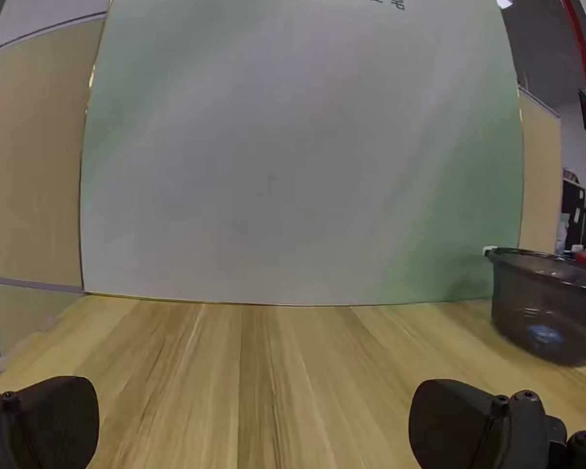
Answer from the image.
Input: Give the depth of the point at column 416, row 265 relative to the camera.
Output: Its depth is about 23.7 inches.
Input: Kindly provide the distance between the point at column 440, row 259 and the point at column 152, row 62.
Output: Around 30.3 inches, point to point.
Input: What's the depth to the point at column 322, row 210?
Output: 21.6 inches from the camera.
Input: Depth of the point at column 452, row 312 from the viewer?
Output: 22.2 inches or so.
Input: how much deeper in the frame is the point at column 388, row 153 than the point at column 118, row 433
Output: Approximately 14.8 inches.
